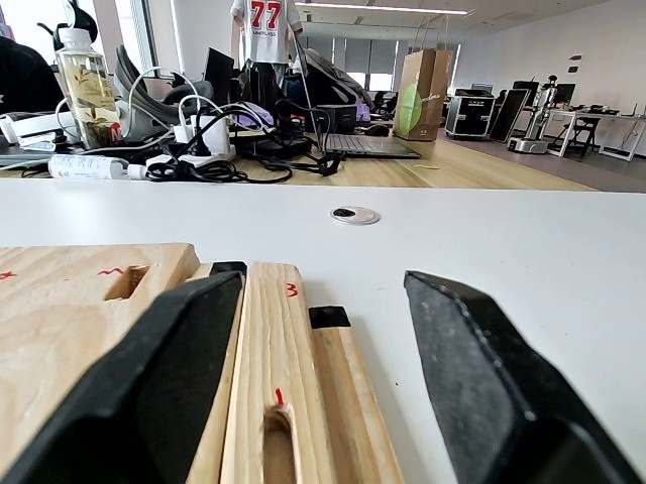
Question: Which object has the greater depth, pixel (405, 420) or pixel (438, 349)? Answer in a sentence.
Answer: Pixel (405, 420) is deeper.

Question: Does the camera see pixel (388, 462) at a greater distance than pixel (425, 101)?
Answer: no

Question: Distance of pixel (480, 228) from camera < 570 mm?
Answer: yes

